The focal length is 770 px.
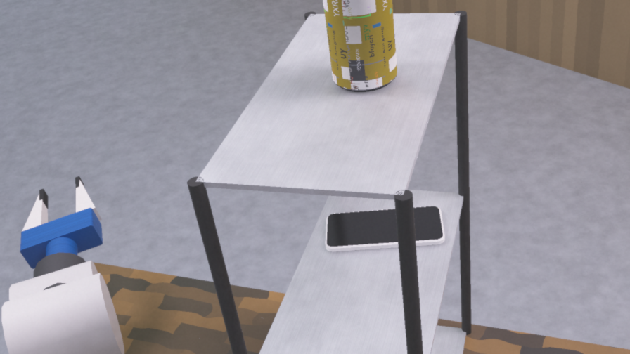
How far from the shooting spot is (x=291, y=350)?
84.1cm

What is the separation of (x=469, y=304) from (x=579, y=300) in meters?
1.364

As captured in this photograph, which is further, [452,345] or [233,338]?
[452,345]

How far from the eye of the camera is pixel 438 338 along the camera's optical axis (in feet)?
3.849

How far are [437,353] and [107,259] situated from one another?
1.928 metres

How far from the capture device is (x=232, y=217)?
9.660 ft

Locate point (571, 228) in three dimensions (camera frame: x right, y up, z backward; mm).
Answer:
(885, -178, -2644)

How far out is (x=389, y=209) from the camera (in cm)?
101.3

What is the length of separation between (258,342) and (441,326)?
28.9cm

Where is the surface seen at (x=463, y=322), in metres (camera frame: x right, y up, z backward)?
(0.225, -0.222, -1.168)

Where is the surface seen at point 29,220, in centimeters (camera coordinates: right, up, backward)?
(-43.7, -6.7, -117.6)

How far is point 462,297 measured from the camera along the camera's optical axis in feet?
3.736

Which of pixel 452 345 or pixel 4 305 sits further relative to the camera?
pixel 452 345

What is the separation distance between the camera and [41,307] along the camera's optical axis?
0.829 metres

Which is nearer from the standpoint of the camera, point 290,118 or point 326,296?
point 290,118

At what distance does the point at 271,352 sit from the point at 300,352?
3.3 centimetres

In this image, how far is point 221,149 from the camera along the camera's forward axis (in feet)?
2.317

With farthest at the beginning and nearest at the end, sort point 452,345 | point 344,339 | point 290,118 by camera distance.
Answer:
point 452,345, point 344,339, point 290,118

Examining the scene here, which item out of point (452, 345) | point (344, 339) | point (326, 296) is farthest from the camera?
point (452, 345)

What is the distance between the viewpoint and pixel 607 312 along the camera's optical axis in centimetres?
231.0

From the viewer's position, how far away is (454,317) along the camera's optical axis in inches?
93.29

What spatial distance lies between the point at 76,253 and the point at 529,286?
5.561ft

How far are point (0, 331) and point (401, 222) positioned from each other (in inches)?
90.87
